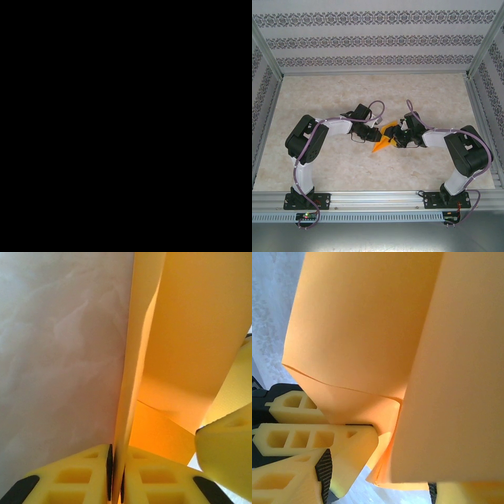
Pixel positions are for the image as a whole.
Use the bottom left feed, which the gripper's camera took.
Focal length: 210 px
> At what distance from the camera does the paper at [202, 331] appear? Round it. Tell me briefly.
About 4 inches.
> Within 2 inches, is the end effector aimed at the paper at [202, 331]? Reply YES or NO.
NO.
